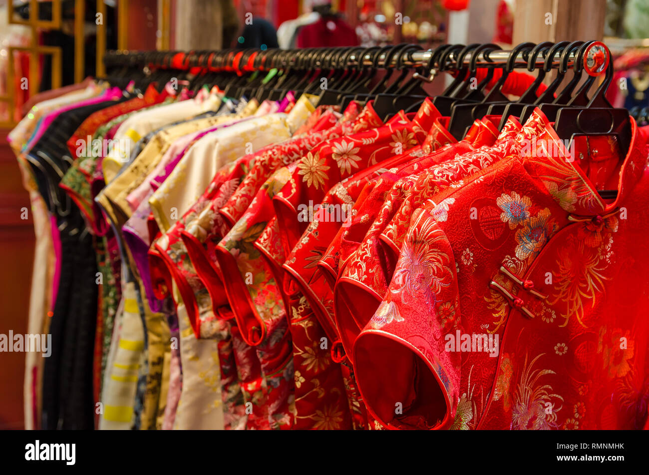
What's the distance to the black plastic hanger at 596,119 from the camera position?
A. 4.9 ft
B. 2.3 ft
A
